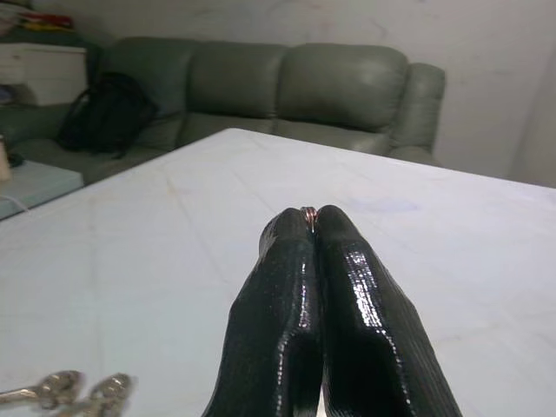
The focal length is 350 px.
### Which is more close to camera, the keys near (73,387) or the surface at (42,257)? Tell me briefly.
The keys near (73,387), it seems.

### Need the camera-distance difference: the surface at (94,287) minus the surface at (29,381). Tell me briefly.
Around 0.089 m, I think.

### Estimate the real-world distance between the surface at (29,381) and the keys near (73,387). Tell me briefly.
Around 0.030 m, point to point.

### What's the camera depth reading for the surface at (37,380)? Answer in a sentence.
I'd say 0.230 m.

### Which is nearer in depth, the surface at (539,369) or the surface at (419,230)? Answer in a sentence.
Pretty sure it's the surface at (539,369).

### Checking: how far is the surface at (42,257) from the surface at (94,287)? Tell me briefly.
Estimated: 0.084 m.

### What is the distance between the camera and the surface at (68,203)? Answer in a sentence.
The surface at (68,203) sits about 0.465 m away.

